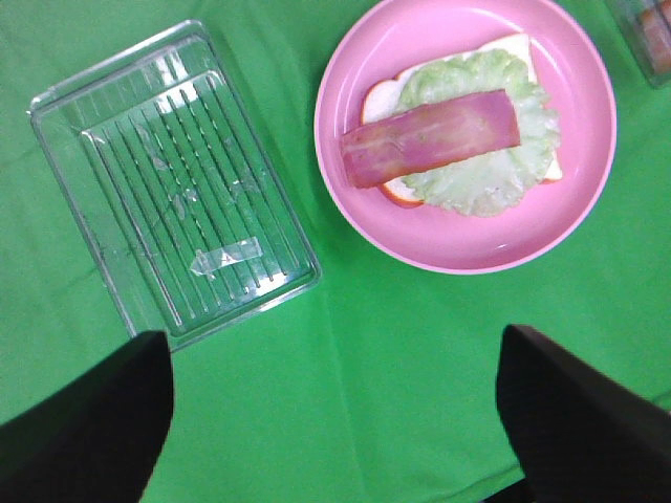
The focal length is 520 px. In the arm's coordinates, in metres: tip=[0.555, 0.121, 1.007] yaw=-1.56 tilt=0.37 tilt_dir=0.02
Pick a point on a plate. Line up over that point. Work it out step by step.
Plate: at (402, 34)
Spot straight below the gripper: (327, 272)
Gap right in the image ≈ 0.053 m
Gap up in the image ≈ 0.178 m
Image right, in the arm's axes = (cos(yaw), sin(yaw)) = (cos(-1.56), sin(-1.56)) = (0.011, -1.000)
Image up, in the arm's axes = (-sin(yaw), cos(yaw)) = (1.000, 0.011)
Move = gap right × image right + gap up × image up = 0.053 × (0.011, -1.000) + 0.178 × (1.000, 0.011) = (0.179, -0.051) m
Goal = tip + move = (0.555, 0.121) + (0.179, -0.051) = (0.734, 0.070) m
Distance to move = √(0.179² + (-0.051)²) = 0.186 m
Lined up to begin with (within 0.02 m)? 0.186 ≥ 0.02, so no
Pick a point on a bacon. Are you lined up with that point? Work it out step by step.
Bacon: at (434, 135)
Spot straight below the gripper: (327, 272)
Gap right in the image ≈ 0.073 m
Gap up in the image ≈ 0.099 m
Image right, in the arm's axes = (cos(yaw), sin(yaw)) = (cos(-1.56), sin(-1.56)) = (0.011, -1.000)
Image up, in the arm's axes = (-sin(yaw), cos(yaw)) = (1.000, 0.011)
Move = gap right × image right + gap up × image up = 0.073 × (0.011, -1.000) + 0.099 × (1.000, 0.011) = (0.100, -0.072) m
Goal = tip + move = (0.555, 0.121) + (0.100, -0.072) = (0.655, 0.049) m
Distance to move = √(0.100² + (-0.072)²) = 0.123 m
Lined up (within 0.02 m)? 0.123 ≥ 0.02, so no
